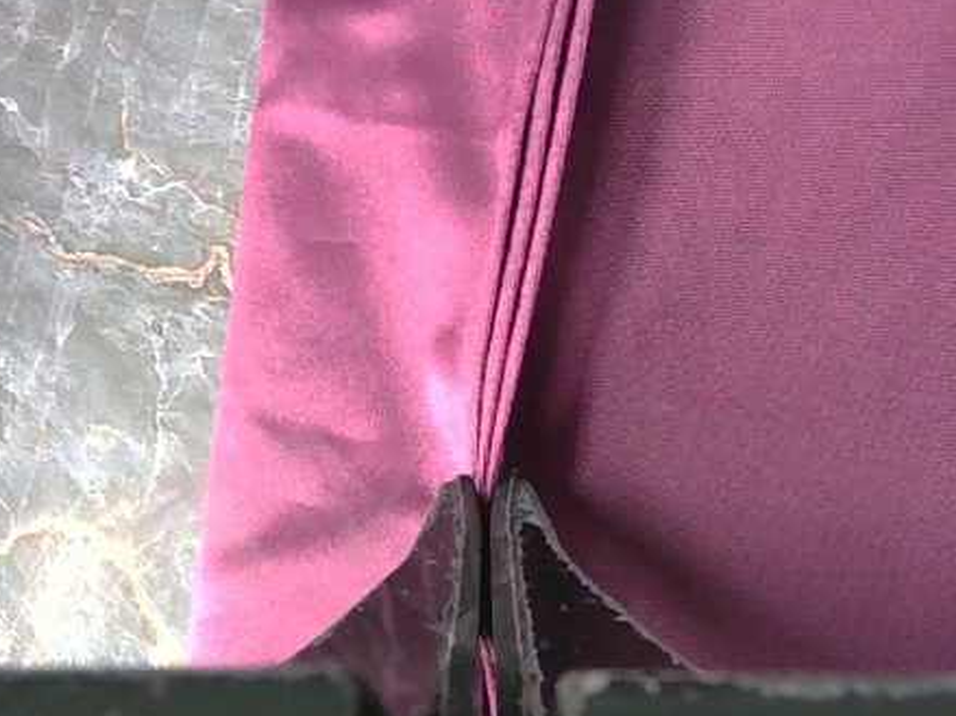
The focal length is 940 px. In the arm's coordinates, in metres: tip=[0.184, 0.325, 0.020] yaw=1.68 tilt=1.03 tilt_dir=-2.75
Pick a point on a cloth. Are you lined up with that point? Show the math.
Cloth: pixel (911, 364)
Where the gripper would land, going straight down: (519, 499)
Error right in the image ≈ 0.061 m
Error up in the image ≈ 0.019 m
Image right, in the arm's axes = (cos(yaw), sin(yaw)) = (cos(1.68), sin(1.68)) = (-0.109, 0.994)
Image up, in the arm's axes = (-sin(yaw), cos(yaw)) = (-0.994, -0.109)
Move = error right × image right + error up × image up = 0.061 × (-0.109, 0.994) + 0.019 × (-0.994, -0.109) = (-0.026, 0.059) m
Target = tip + move = (0.184, 0.325) + (-0.026, 0.059) = (0.158, 0.384) m
Length of the move = √((-0.026)² + 0.059²) = 0.064 m
Lined up (within 0.02 m)? 0.064 ≥ 0.02, so no
